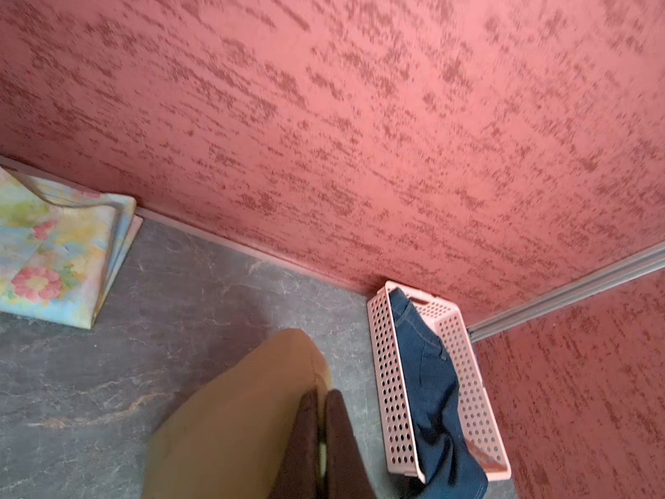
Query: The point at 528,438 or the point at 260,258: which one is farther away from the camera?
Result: the point at 528,438
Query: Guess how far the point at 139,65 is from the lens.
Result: 334 millimeters
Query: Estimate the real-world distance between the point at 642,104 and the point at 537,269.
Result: 373 millimeters
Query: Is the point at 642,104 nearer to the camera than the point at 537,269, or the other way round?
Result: the point at 642,104
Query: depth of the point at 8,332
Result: 323 millimeters
